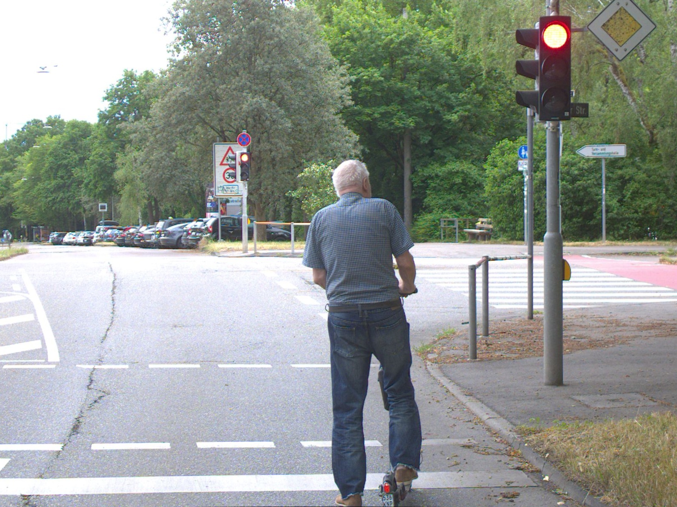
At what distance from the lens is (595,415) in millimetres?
10641

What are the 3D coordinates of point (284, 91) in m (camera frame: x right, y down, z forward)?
(-2.09, -6.26, 56.10)

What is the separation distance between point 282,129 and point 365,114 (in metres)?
12.4

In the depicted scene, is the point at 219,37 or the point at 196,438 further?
the point at 219,37

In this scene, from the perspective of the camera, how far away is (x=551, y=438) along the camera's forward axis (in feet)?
31.4

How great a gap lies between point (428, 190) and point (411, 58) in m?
5.68

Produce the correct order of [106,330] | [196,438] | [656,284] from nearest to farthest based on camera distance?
[196,438] < [106,330] < [656,284]

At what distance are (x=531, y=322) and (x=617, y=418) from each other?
9012mm

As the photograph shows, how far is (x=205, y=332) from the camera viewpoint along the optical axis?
17953 mm

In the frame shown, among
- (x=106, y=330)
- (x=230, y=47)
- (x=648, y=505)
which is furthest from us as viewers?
(x=230, y=47)

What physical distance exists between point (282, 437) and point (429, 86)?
168 feet

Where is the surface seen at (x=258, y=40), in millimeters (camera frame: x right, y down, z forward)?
(-2816, -7445, 50810)

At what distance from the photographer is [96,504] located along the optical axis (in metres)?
7.70

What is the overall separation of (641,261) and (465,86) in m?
29.2

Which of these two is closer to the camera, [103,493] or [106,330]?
[103,493]

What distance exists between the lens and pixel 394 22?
61.3m

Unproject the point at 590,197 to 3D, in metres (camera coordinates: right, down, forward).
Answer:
(7.58, -1.67, 43.82)

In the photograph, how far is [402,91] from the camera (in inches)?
2416

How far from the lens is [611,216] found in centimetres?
4360

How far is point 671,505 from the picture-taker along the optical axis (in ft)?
21.6

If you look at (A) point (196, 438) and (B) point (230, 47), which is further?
(B) point (230, 47)

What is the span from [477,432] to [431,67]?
169 feet

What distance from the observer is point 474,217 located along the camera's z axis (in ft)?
196
